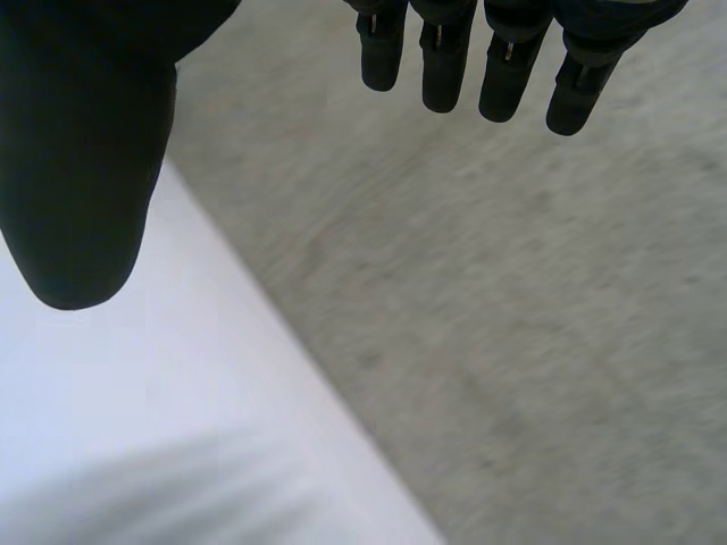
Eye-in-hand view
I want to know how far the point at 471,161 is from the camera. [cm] 64.9 centimetres
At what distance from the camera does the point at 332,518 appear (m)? 0.395 metres
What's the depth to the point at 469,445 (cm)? 57.9 centimetres
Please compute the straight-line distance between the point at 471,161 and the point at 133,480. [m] 0.564 metres
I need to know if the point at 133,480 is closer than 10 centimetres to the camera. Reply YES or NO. NO
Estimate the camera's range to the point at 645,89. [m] 0.594 metres
